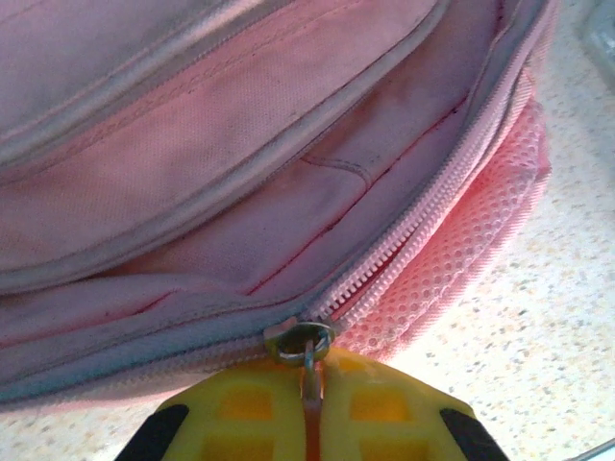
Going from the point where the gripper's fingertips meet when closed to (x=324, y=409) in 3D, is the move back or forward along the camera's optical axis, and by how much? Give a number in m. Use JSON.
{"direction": "back", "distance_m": 0.030}

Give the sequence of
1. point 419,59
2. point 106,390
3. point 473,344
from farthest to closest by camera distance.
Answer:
point 473,344, point 419,59, point 106,390

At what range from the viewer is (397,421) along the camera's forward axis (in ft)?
0.20

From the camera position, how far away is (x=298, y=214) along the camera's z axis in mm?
124

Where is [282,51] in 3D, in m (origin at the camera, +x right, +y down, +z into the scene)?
(-0.009, -0.062, 0.130)

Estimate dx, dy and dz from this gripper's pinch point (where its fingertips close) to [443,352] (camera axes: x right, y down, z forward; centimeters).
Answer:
(7.3, 3.3, 11.0)

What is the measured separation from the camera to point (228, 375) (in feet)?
0.24

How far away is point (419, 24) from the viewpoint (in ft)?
0.49

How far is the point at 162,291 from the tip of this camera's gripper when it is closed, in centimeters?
5.2

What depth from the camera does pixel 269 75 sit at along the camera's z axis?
129 mm

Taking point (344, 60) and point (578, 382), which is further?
point (578, 382)

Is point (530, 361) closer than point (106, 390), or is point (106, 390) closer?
point (106, 390)

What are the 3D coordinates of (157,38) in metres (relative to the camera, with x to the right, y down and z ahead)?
(-0.047, -0.060, 0.117)

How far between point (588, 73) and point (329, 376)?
0.924ft

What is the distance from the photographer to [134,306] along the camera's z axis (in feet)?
0.36

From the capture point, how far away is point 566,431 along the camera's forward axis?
22.7 centimetres

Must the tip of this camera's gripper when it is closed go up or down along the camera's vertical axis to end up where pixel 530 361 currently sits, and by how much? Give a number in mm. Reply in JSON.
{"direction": "down", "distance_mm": 44}

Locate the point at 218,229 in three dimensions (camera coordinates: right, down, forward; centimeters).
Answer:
(-3.0, 0.0, 12.6)

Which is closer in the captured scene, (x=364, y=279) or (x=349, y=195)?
(x=364, y=279)

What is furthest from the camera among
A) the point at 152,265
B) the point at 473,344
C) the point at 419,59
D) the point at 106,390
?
the point at 473,344

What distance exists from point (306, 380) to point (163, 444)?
0.090ft

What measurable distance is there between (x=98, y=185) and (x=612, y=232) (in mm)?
299

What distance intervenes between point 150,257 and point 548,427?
0.25 meters

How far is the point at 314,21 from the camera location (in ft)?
0.44

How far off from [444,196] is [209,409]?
0.07 meters

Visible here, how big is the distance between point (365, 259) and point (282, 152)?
5.6 centimetres

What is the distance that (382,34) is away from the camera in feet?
0.47
